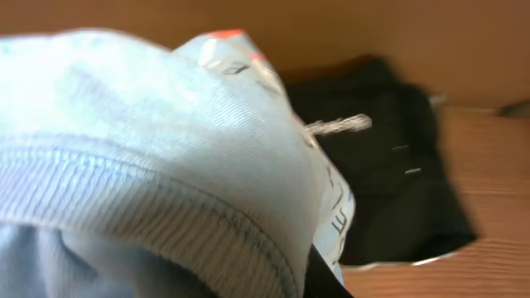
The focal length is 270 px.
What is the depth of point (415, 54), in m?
0.393
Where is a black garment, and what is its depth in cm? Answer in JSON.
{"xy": [381, 174], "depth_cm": 29.8}
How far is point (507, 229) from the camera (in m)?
0.465
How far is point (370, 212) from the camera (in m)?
0.291
